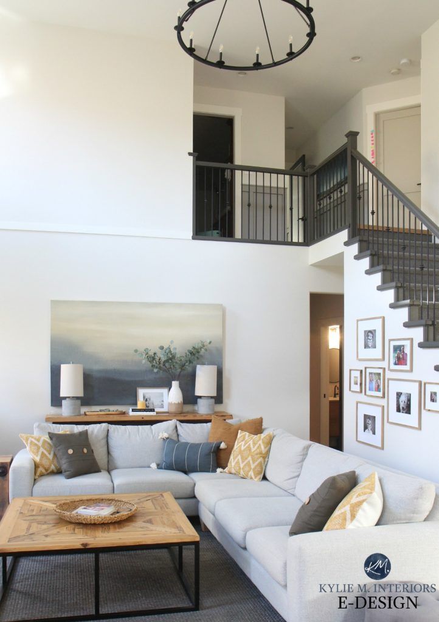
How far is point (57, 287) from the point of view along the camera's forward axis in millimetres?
6828

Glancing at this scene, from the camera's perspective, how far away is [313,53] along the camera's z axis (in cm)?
812

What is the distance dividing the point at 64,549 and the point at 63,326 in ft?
12.2

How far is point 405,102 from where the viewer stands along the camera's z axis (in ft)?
28.6

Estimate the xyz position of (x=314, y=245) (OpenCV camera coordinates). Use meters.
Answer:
(1.20, -0.83, 7.62)

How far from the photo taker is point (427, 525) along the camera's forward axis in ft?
10.5

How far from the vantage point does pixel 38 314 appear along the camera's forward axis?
6754 mm

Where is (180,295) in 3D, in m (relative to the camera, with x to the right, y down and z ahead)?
(-0.47, -0.19, 7.22)

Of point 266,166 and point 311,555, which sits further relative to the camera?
point 266,166

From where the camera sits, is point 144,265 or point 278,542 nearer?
point 278,542

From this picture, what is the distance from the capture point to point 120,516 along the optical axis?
12.6 ft

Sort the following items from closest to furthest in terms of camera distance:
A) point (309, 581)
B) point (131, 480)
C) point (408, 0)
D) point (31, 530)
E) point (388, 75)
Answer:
point (309, 581), point (31, 530), point (131, 480), point (408, 0), point (388, 75)

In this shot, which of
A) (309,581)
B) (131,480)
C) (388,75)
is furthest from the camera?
(388,75)

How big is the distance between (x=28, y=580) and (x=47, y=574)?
143mm

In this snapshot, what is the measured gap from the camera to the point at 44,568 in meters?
4.24

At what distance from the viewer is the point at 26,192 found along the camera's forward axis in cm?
693

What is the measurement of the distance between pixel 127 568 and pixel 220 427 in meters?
1.85

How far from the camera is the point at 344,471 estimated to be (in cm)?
400

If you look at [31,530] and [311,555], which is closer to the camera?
[311,555]

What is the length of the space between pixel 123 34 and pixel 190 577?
6.33m

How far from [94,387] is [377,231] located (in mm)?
3585

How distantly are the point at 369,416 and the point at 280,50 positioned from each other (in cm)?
518

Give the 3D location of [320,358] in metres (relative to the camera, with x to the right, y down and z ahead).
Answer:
(1.65, 0.78, 9.80)
